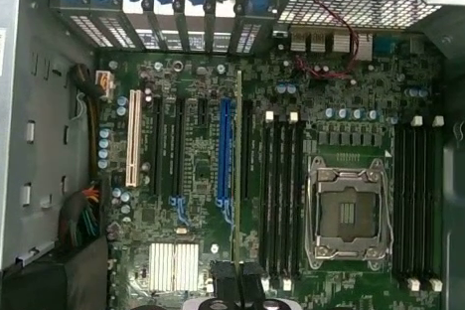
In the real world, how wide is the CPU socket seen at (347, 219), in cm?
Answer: 7.8 cm
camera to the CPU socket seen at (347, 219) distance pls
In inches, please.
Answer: 14.1 in
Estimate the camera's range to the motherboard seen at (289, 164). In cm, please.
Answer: 36.0 cm
